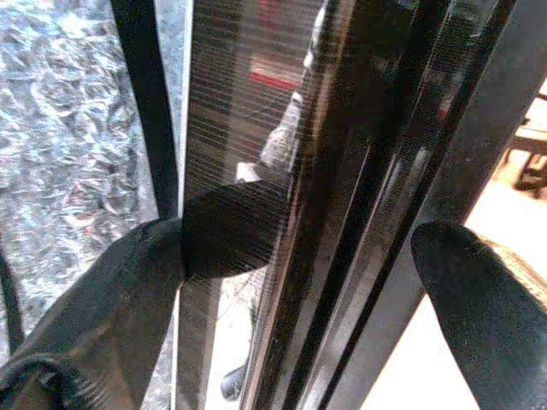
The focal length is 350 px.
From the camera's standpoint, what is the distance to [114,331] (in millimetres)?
59

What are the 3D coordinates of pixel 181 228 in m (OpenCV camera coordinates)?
(-0.025, 0.007, 0.092)

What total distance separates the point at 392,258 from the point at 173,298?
74mm

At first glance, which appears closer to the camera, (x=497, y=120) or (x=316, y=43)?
(x=316, y=43)

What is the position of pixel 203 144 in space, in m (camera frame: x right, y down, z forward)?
(-0.017, -0.013, 0.081)

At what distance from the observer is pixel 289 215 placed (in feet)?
0.27

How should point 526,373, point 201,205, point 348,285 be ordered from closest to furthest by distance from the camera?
point 526,373 → point 201,205 → point 348,285

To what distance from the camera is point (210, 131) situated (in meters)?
0.08

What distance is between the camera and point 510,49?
84 mm

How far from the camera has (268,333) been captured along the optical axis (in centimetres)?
10.4

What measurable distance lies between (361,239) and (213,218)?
0.05 meters

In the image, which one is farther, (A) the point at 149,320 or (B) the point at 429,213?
(B) the point at 429,213

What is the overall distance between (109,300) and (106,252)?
0.62 inches

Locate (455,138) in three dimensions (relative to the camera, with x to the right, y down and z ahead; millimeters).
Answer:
(52, -18, 97)

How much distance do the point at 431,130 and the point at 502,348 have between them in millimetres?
58

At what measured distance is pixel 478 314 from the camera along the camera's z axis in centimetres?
7.2

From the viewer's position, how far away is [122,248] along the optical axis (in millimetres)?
76

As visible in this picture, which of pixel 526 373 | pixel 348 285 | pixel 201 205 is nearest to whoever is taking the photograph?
pixel 526 373

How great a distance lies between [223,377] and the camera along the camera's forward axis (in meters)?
0.11

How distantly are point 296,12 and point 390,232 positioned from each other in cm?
7.5

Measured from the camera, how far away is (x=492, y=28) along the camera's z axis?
0.08 meters

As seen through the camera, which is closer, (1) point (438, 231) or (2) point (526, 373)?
(2) point (526, 373)

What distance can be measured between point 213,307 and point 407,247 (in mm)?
67
